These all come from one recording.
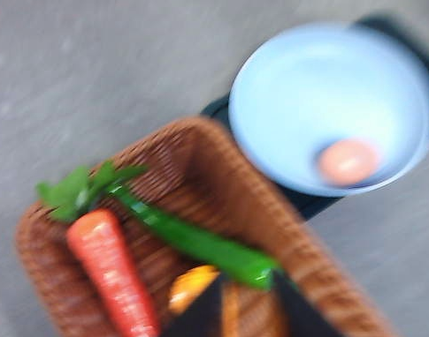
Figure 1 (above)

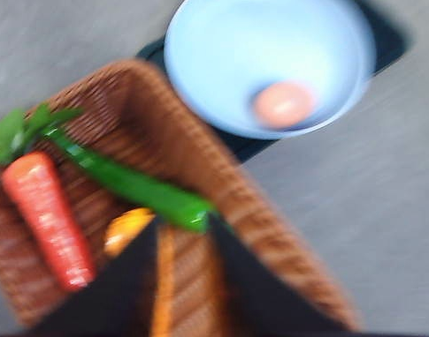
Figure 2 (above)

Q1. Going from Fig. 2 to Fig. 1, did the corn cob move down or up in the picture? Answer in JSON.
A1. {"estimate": "down"}

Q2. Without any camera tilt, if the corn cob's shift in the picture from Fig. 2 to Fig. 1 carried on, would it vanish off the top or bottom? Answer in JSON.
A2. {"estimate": "bottom"}

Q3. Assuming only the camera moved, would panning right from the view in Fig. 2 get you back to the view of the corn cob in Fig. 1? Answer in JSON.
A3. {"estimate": "no"}

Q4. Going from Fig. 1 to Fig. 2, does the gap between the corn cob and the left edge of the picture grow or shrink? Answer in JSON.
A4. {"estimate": "shrink"}

